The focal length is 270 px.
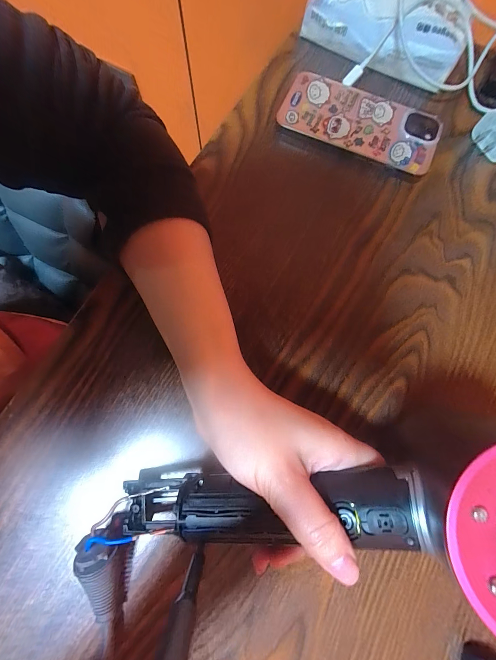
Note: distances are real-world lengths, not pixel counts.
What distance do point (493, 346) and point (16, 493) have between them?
14.28 inches

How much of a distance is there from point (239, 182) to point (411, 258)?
0.530ft

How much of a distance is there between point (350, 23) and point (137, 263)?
0.291 m

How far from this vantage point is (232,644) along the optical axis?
0.548 feet

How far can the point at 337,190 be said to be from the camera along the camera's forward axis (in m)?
0.239

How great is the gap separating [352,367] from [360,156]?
0.609 ft

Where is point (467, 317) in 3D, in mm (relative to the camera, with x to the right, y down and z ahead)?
(176, -10, 219)

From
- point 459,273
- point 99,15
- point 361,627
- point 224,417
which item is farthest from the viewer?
point 99,15

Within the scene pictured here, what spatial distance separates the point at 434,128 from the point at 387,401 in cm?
24.3

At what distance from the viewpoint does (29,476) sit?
0.185m

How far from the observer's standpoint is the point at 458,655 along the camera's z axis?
16.7cm

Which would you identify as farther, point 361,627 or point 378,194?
point 378,194

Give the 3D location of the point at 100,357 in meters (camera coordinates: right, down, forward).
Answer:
(-0.113, 0.021, 0.208)

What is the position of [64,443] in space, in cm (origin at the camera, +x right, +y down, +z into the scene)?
(-12.9, 8.0, 19.1)

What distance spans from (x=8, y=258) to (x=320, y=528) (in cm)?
65.8

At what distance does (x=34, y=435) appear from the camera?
0.628 ft

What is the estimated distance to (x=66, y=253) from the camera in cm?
47.2

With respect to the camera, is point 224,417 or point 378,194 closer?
point 224,417

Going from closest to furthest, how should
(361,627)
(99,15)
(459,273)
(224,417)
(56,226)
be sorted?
(224,417) < (361,627) < (459,273) < (99,15) < (56,226)

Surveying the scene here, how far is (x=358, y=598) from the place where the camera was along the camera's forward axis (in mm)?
173

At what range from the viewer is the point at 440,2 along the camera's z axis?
0.226m

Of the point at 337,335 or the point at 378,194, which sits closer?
the point at 337,335

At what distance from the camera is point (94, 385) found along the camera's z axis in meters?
0.201
